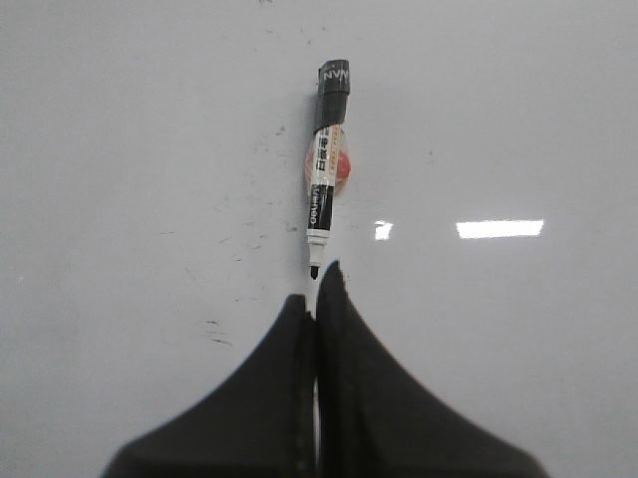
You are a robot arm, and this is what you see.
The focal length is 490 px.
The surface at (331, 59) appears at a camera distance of 34 centimetres.
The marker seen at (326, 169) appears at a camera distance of 30 centimetres.
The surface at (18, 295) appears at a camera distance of 33 centimetres.
